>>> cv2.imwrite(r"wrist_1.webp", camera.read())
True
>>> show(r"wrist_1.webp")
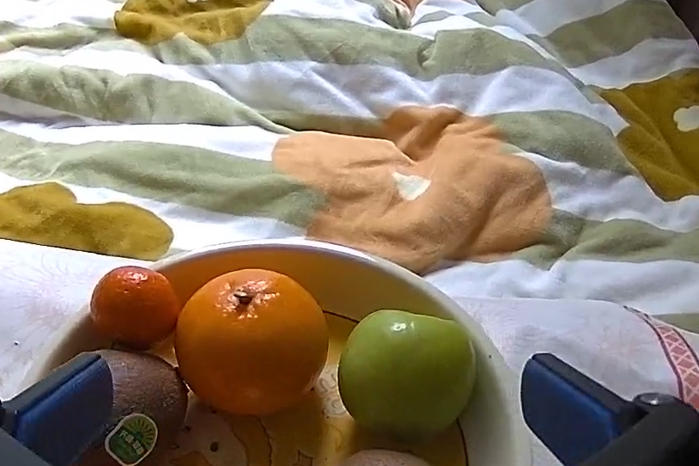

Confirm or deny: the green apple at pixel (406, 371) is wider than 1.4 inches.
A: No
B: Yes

B

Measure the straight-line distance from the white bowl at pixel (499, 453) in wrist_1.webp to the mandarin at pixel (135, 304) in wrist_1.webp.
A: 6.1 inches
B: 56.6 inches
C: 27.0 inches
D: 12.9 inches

A

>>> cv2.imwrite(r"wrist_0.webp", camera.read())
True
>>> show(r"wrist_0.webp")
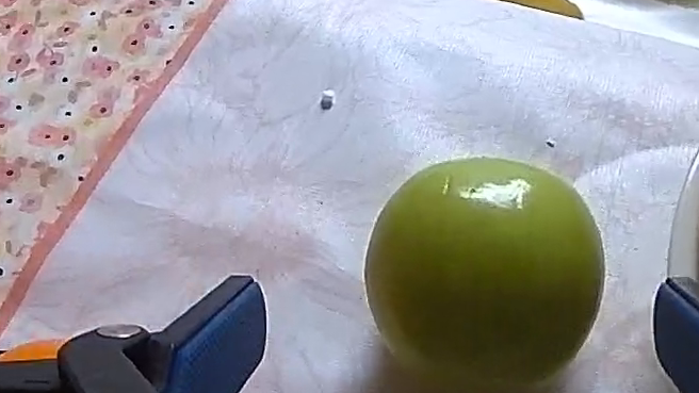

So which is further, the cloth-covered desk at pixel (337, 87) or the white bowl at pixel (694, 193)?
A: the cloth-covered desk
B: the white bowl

A

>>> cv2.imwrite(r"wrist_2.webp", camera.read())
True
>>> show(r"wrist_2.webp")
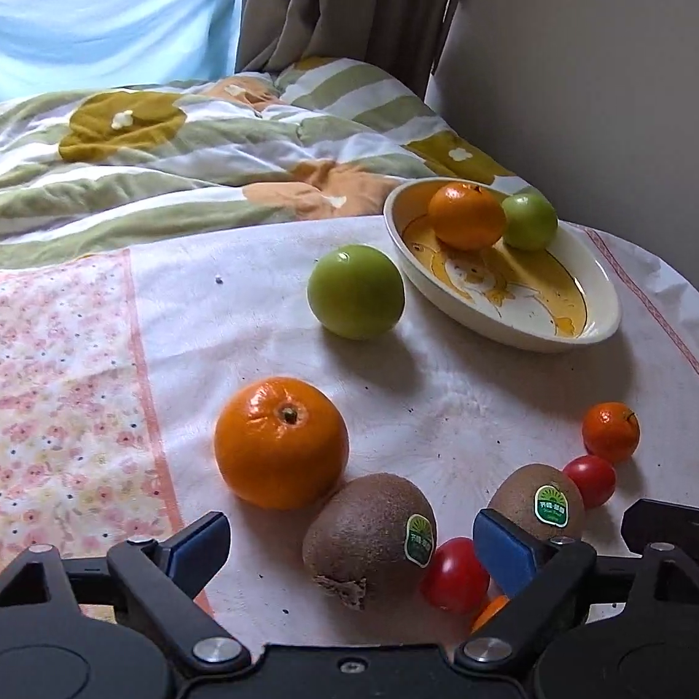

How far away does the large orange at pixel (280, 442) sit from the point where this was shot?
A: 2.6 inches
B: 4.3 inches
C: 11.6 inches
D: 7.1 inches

D

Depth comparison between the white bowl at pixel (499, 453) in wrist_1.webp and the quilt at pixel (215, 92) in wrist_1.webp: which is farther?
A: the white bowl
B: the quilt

B

